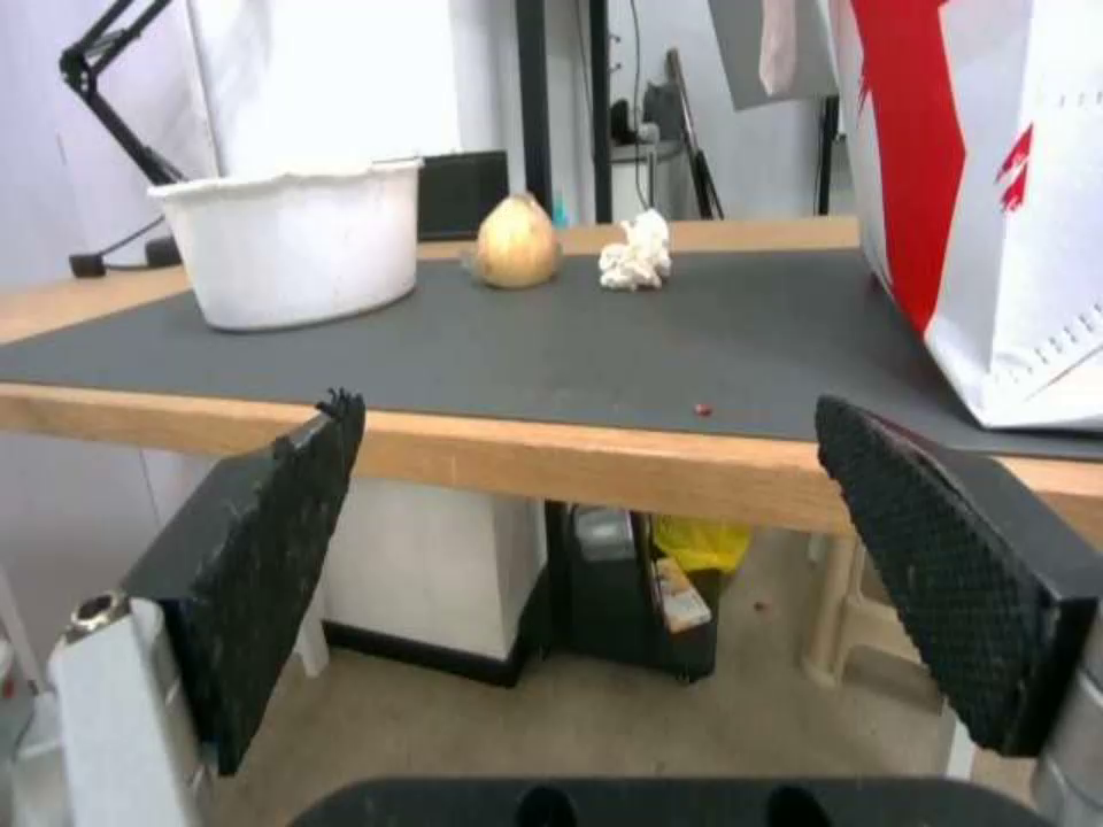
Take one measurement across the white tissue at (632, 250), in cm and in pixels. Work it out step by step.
Physical size ≈ 6.0 cm
Opposite edges: (601, 252), (668, 248)
Apparent size = √((668 − 601)² + (252 − 248)²) = 67 px
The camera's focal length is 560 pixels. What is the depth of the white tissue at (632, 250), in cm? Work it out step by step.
Depth = focal length × physical size ÷ apparent size = 560 × 6.0 ÷ 67 = 50.1 cm
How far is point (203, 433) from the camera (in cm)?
34.1
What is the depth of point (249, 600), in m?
0.087
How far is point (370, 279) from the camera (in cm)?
48.8
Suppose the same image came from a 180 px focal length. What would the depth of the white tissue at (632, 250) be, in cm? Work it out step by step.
Depth = focal length × physical size ÷ apparent size = 180 × 6.0 ÷ 67 = 16.1 cm
